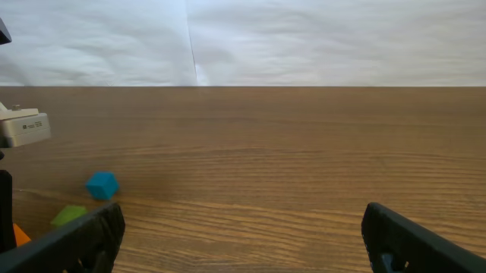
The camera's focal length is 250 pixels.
Distance the end effector must still advance to come level with the smaller green cube at pixel (73, 211)? A rough figure will do. Use a full sentence. Answer: The approach-axis offset between the TCP and the smaller green cube at pixel (73, 211) is 14 cm.
Am I, at my fingertips, closer than 17 cm to the blue cube at pixel (102, 185)? Answer yes or no. Answer: no
Sideways, where's the smaller green cube at pixel (73, 211) compared to the fingertips? A rough figure will do. Use a full sentence. Answer: Lining my fingers up with the smaller green cube at pixel (73, 211) takes a sideways move of 20 cm left.
